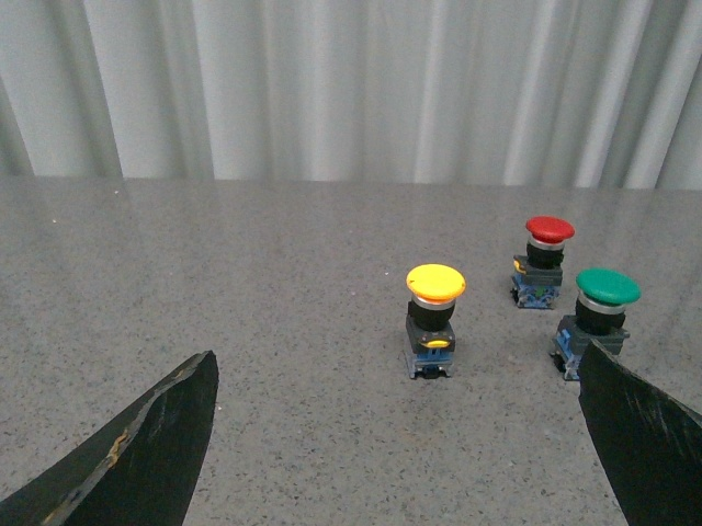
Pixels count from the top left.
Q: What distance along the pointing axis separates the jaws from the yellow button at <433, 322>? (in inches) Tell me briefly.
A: About 6.1 inches.
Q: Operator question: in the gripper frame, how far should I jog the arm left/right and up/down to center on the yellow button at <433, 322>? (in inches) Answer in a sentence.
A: Move 1.8 inches to the right and 4.2 inches down.
